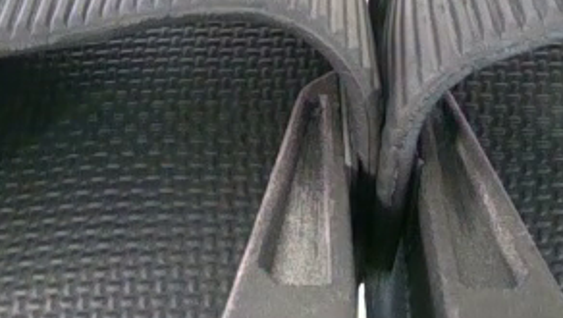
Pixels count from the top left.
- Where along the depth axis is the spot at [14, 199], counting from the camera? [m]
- 0.123 m
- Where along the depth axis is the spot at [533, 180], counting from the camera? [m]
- 0.116 m
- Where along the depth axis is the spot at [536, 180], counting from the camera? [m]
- 0.116 m
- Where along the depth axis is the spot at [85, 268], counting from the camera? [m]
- 0.117 m
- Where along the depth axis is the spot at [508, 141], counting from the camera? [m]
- 0.118 m
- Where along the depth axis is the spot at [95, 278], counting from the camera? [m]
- 0.116 m
